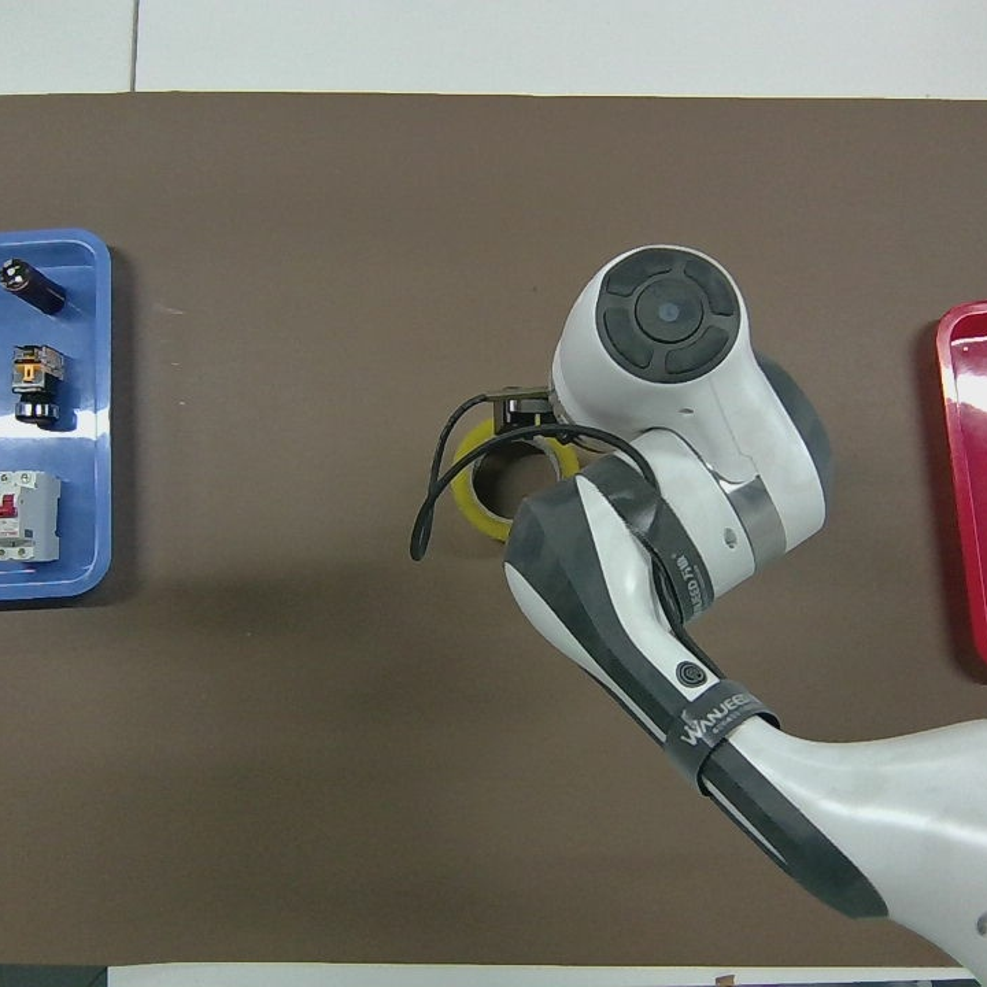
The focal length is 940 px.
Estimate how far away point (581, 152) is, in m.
0.887
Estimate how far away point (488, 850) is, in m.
0.822
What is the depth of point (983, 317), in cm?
84.4
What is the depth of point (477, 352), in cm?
87.5
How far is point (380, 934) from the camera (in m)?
0.815
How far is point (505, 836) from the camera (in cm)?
82.3
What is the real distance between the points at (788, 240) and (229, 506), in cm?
57.4
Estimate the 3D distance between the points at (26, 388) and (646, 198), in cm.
59.2
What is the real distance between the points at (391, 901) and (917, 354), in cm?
68.3
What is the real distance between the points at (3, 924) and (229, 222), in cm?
65.5
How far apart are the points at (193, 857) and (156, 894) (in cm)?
4.4
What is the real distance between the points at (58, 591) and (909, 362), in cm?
79.3
